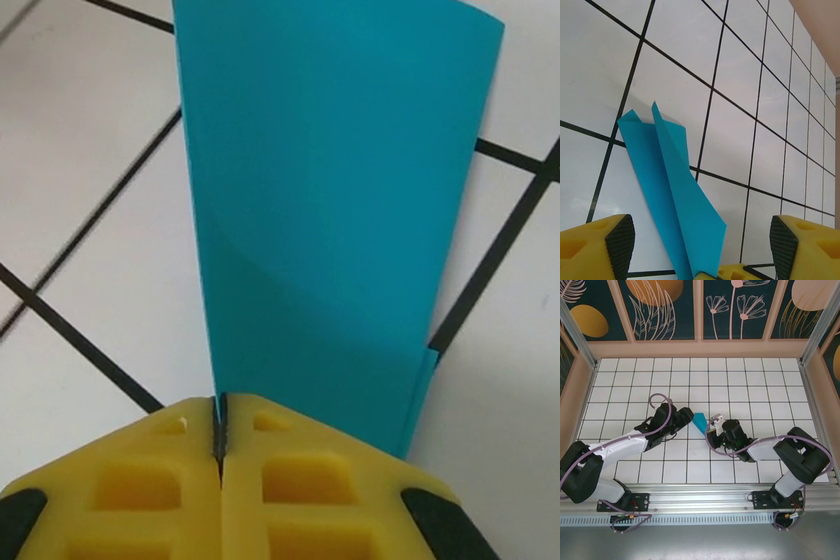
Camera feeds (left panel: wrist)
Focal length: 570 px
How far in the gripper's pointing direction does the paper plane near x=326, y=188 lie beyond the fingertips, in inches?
2.6 in.
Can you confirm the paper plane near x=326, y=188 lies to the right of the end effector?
Yep.
